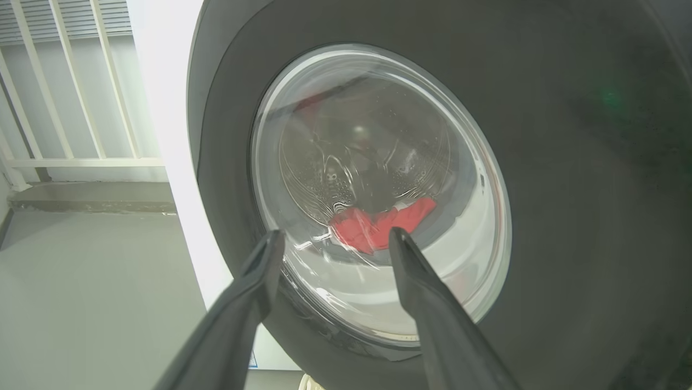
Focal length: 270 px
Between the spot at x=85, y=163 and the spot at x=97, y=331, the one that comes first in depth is the spot at x=97, y=331.
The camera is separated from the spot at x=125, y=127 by 126.2 cm.
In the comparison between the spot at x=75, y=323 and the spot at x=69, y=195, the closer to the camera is the spot at x=75, y=323.
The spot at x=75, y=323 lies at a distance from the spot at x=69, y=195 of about 99.3 cm.
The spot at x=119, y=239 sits 112.0 cm from the camera.
